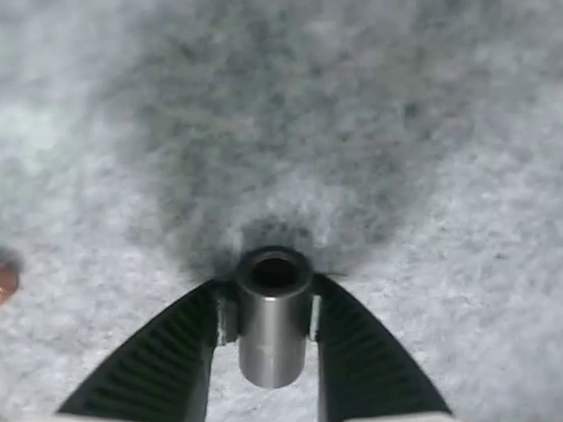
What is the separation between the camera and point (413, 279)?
0.125 meters

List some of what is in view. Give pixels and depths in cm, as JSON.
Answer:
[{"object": "grey metal sleeve", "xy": [273, 315], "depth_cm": 10.2}]

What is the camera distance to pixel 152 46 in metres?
0.083

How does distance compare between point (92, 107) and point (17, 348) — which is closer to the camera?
point (92, 107)

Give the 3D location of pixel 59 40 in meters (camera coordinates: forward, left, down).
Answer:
(0.081, 0.039, -0.030)

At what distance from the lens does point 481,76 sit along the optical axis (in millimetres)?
92

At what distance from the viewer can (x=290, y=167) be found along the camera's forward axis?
101mm

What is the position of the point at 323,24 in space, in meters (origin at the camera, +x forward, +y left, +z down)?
(0.084, -0.008, -0.034)

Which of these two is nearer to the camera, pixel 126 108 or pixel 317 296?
pixel 126 108

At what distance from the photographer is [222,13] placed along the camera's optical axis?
8.1cm

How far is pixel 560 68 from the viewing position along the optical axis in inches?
3.67

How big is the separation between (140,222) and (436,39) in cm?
7.4

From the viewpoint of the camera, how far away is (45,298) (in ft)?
0.381

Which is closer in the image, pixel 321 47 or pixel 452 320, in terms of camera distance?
pixel 321 47

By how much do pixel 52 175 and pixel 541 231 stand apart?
120 millimetres

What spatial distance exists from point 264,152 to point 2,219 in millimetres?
60

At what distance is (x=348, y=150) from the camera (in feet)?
0.327
